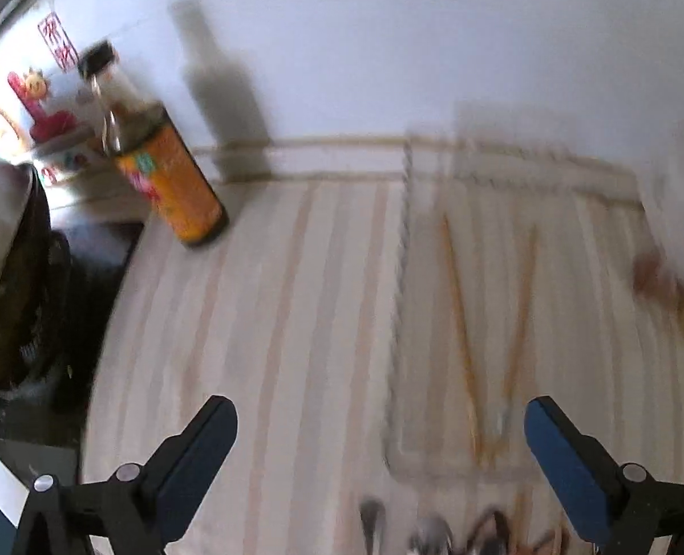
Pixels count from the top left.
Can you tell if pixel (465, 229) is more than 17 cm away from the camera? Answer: yes
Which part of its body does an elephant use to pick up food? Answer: An elephant picks up food with its trunk.
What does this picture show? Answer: A robot gripper's two dark fingers reach over a pale striped surface with a bottle, a clear tray, wooden sticks and some utensils on it.
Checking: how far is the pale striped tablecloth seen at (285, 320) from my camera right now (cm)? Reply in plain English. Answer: The distance from the camera to the pale striped tablecloth seen at (285, 320) comes out to 31.3 cm.
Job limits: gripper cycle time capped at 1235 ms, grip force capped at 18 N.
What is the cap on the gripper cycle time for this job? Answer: 1235 ms
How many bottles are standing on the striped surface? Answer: One
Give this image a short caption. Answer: Gripper above a kitchen surface
